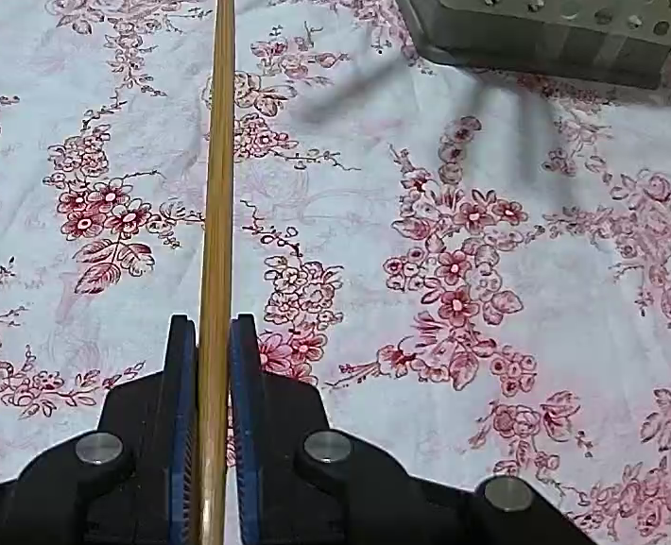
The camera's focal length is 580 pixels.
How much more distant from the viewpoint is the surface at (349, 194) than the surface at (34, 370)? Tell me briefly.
Looks like 4.5 cm.
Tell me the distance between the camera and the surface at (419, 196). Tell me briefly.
Estimated at 16.7 cm.
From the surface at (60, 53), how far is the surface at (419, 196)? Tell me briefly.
approx 12.6 cm
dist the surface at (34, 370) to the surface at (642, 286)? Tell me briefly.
Roughly 17.2 cm in a straight line.
